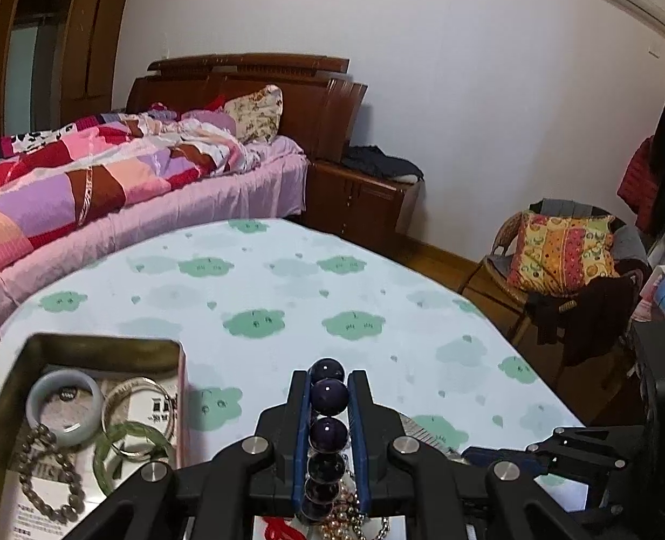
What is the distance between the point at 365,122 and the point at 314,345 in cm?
180.8

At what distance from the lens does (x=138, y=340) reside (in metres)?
0.224

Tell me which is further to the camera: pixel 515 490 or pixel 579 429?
pixel 579 429

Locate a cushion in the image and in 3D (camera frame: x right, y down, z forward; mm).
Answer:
(560, 253), at (789, -74, 954)

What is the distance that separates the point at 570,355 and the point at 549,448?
891mm

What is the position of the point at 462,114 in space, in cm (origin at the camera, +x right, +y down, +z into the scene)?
(72.1, -87.7, 160.9)

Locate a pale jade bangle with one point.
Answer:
(65,401)

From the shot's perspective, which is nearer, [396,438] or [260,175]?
[396,438]

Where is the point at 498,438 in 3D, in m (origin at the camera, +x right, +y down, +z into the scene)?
(0.150, 0.148, 0.243)

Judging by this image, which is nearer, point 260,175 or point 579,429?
point 579,429

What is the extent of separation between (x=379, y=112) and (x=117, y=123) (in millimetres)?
1400

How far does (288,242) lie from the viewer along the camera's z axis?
0.487 m

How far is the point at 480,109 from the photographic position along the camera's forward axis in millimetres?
1556

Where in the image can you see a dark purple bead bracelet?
(328, 428)

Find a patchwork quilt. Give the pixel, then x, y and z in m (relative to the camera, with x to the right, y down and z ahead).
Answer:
(53,193), at (-0.748, -0.226, 0.645)

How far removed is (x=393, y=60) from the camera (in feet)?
5.305

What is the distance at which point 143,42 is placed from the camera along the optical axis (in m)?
2.188

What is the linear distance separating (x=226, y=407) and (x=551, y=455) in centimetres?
23.9

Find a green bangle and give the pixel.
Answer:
[131,449]

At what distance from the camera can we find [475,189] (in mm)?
1746

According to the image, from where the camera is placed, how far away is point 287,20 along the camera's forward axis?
171.6 centimetres

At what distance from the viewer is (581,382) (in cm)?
108.3
